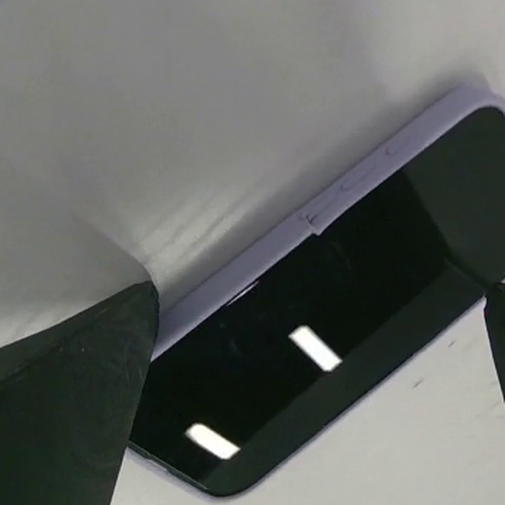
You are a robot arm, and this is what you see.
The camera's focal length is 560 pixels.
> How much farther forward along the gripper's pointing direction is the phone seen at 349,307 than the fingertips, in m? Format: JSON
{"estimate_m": 0.011}
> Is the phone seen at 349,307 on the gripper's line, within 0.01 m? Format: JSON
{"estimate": false}
